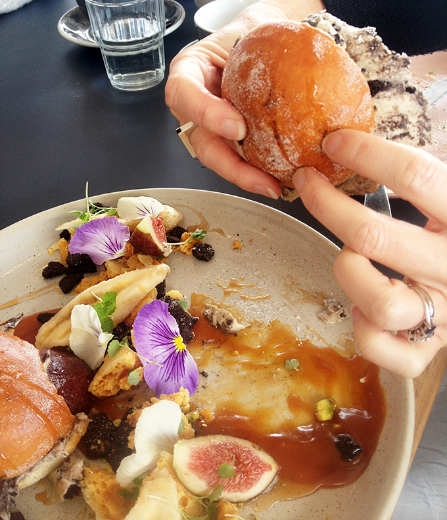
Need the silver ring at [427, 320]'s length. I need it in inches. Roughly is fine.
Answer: It's about 1 in long.
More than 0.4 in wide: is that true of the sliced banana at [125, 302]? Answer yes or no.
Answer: yes
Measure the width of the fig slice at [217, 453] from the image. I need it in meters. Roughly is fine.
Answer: roughly 0.03 m
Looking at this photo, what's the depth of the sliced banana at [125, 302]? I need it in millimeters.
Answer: Around 324 mm.
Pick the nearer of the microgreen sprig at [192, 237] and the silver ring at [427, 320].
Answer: The silver ring sits closer.
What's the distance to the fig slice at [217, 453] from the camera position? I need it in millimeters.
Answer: 276 mm or so.
